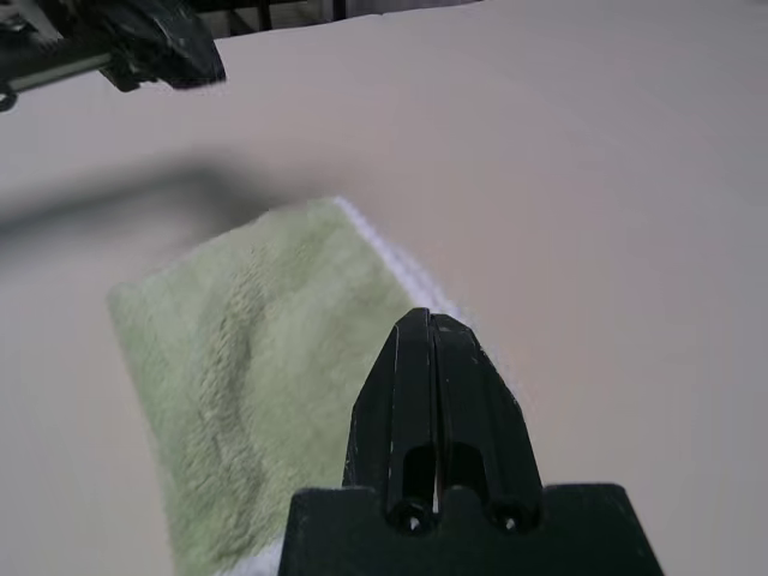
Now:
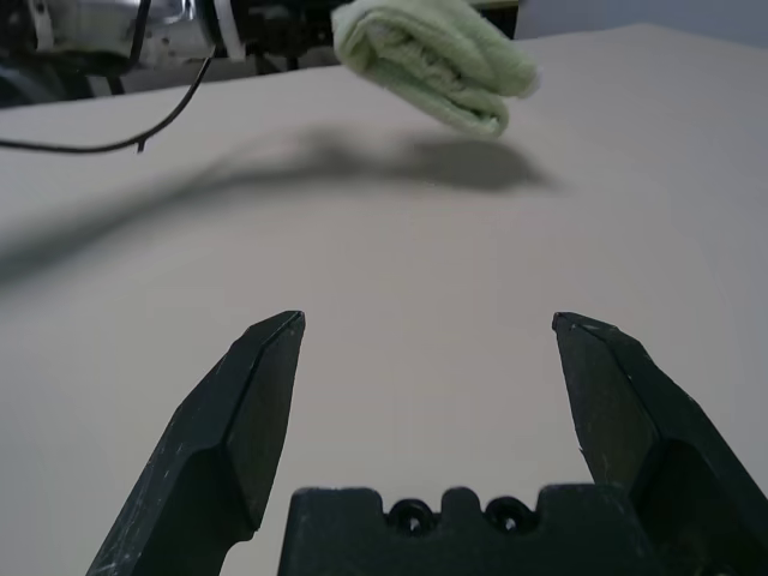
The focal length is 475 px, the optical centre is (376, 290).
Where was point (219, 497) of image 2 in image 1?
on the gripper
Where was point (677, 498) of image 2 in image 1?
on the gripper
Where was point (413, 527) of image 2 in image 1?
on the gripper
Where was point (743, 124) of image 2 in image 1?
[762, 99]
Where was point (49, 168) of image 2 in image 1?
out of view
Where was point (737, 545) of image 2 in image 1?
on the gripper
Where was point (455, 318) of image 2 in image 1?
hidden
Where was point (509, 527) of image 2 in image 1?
on the gripper
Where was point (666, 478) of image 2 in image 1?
on the gripper
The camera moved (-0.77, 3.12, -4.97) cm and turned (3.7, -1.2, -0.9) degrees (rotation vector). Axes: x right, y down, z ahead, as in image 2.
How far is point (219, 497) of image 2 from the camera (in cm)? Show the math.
In image 1: it moves with the camera, so can't triangulate
Depth by eye ≈ 8.1 cm
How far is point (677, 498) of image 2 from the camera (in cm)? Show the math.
In image 1: it moves with the camera, so can't triangulate
Depth by eye ≈ 7.6 cm
